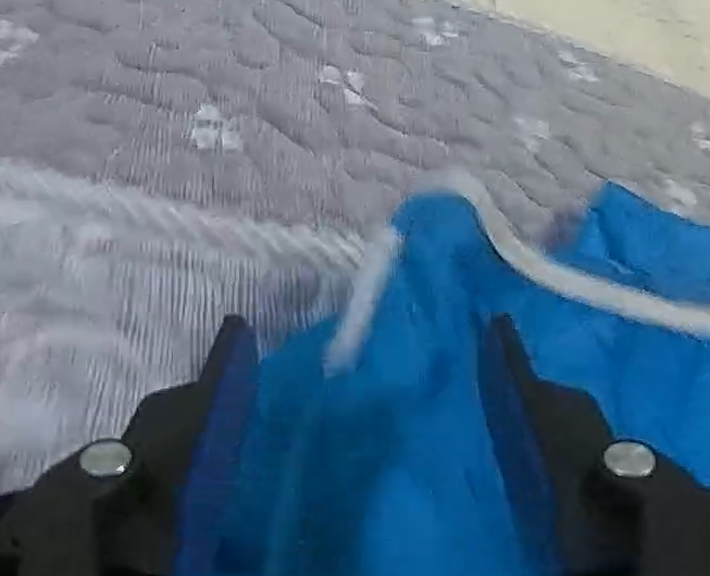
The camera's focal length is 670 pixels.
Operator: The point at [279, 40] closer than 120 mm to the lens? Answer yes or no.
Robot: no
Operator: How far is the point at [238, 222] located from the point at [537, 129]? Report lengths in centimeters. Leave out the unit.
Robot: 15.0
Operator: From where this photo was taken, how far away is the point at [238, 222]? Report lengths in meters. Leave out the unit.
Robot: 0.217
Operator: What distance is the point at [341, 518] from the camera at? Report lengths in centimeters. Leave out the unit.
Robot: 15.7
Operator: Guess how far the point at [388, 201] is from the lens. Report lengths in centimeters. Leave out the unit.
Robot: 24.3
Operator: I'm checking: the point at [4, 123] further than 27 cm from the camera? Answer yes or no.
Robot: no
